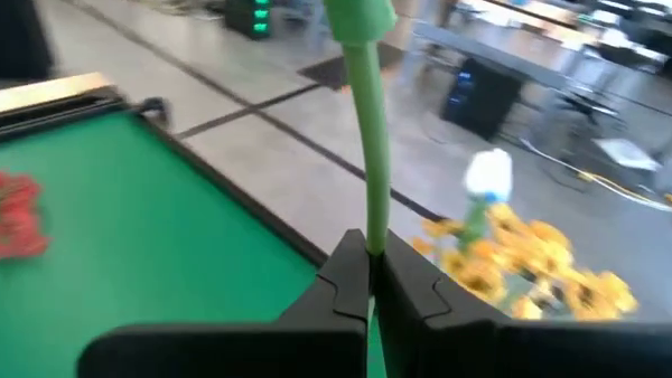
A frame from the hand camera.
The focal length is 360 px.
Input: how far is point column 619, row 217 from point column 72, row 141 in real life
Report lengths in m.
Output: 2.71 m.
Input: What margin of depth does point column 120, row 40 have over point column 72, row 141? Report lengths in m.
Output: 2.37 m.
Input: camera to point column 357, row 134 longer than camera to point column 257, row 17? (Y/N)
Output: N.
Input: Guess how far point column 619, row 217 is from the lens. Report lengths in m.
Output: 2.20 m.
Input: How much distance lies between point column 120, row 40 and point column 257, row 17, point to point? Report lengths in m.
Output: 1.22 m.
